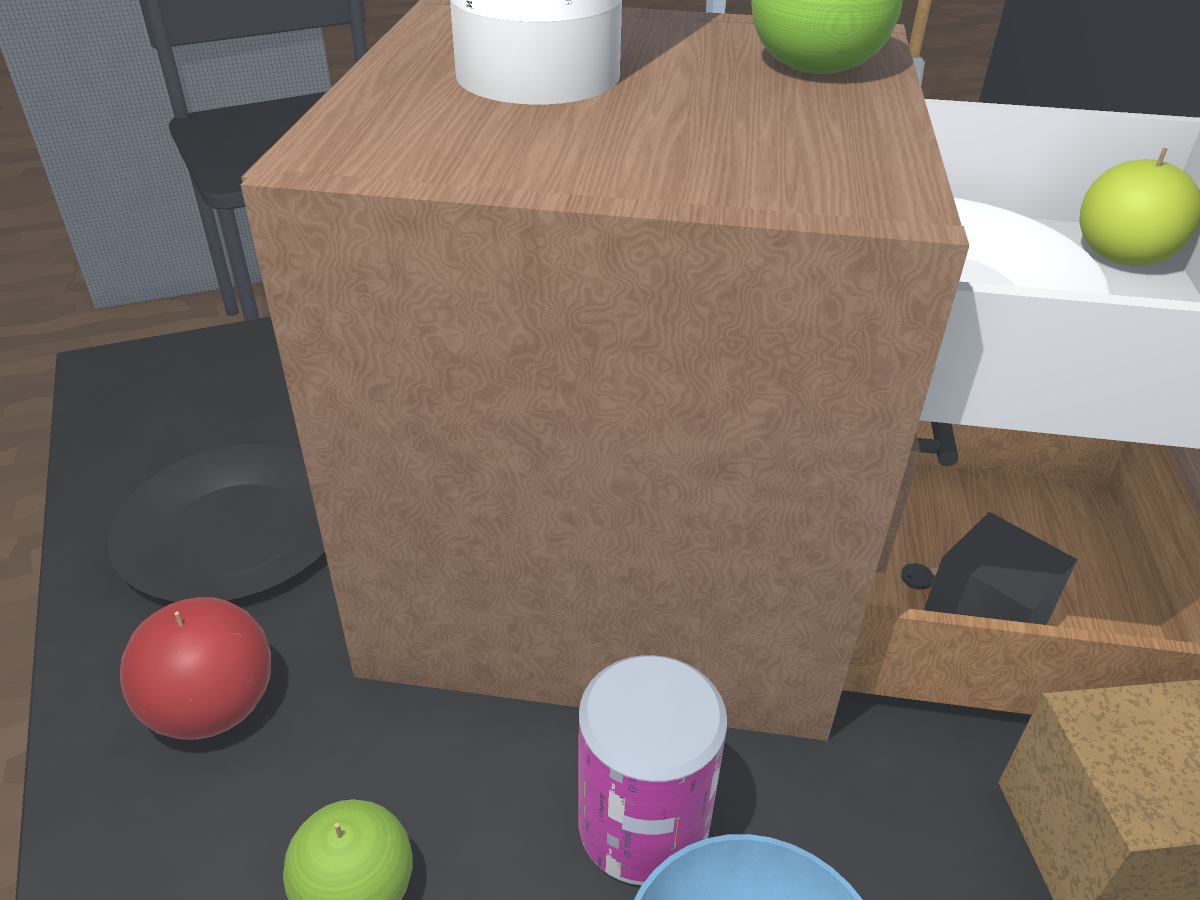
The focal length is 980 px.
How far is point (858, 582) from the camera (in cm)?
51.4
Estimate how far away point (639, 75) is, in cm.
53.1
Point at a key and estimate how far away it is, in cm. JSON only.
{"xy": [918, 576], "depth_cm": 68.0}
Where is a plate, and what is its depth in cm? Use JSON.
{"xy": [218, 525], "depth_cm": 73.3}
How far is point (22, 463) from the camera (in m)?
1.85
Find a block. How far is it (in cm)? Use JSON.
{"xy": [1000, 575], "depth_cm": 60.4}
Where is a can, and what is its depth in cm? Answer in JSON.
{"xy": [647, 763], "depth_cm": 46.6}
